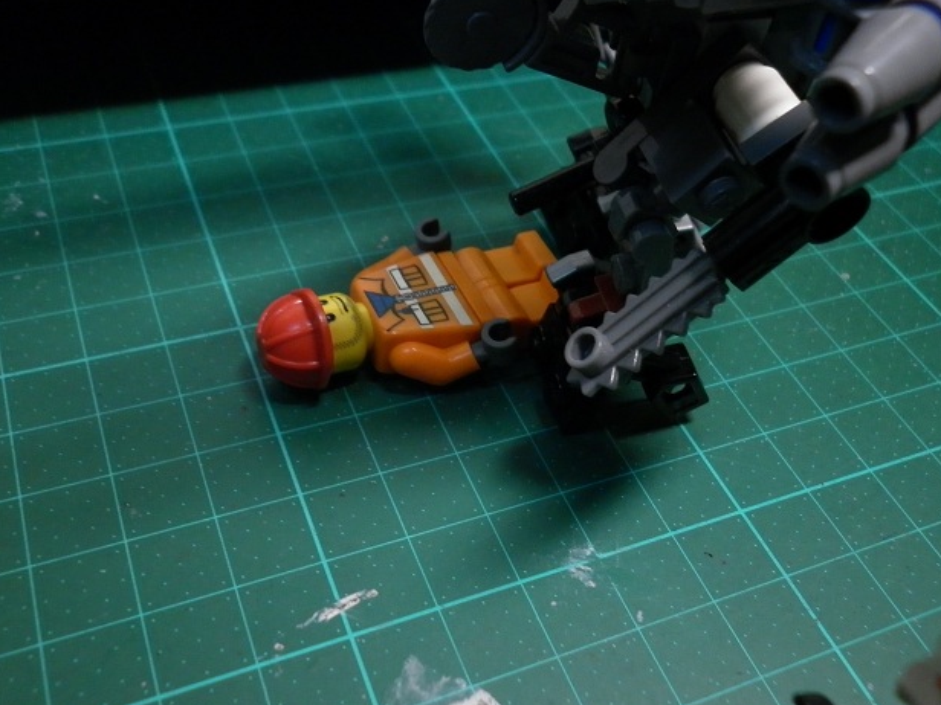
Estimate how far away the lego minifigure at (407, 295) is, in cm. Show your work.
Edge pixels: (282, 385), (549, 247)
Actual span ≈ 4.1 cm
Span in the image = sqrt((549 - 282)^2 + (385 - 247)^2) = 301 px
Focal length ≈ 990 px
Depth = focal length * actual span / span in the image = 990 * 4.1 / 301 = 13.5 cm
